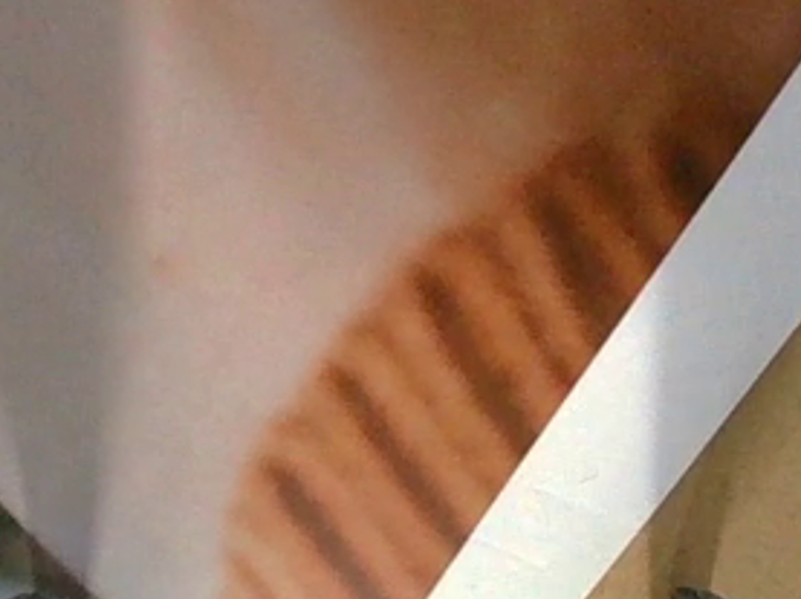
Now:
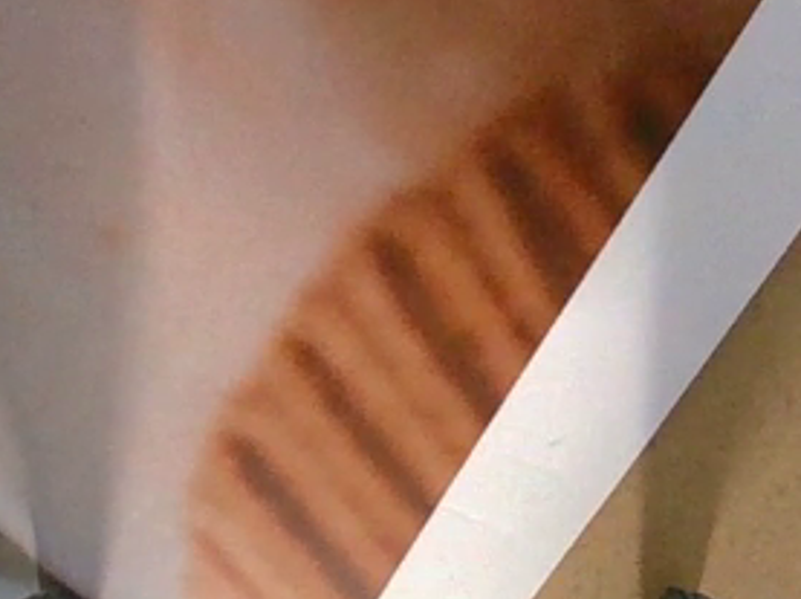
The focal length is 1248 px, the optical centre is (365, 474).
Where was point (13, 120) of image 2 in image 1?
[78, 146]
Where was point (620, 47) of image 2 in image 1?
[664, 96]
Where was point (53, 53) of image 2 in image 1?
[120, 84]
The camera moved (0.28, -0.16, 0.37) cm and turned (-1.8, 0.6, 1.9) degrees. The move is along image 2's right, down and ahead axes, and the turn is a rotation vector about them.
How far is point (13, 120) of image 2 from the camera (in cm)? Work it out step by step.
Same point in image 1: (78, 146)
Lens distortion: small
Without the rotation = (78, 146) rotated by (1.8, -0.6, -1.9) degrees = (50, 113)
Disparity in x = 50 - 13 = 37 px
Pixels from centre = 50 - 365 = -315 px
Depth = (focal length × move right - pixels from centre × move ahead) / disparity = (1248 × 0.28 - (-315) × 0.37) / 37 = (349.44 - (-116.55)) / 37 = 465.99 / 37 = 12.6 cm
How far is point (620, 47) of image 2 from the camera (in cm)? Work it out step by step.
Same point in image 1: (664, 96)
Lens distortion: small
Without the rotation = (664, 96) rotated by (1.8, -0.6, -1.9) degrees = (640, 44)
Disparity in x = 640 - 620 = 20 px
Pixels from centre = 640 - 365 = 275 px
Depth = (focal length × move right - pixels from centre × move ahead) / disparity = (1248 × 0.28 - 275 × 0.37) / 20 = (349.44 - 101.75) / 20 = 247.69 / 20 = 12.4 cm
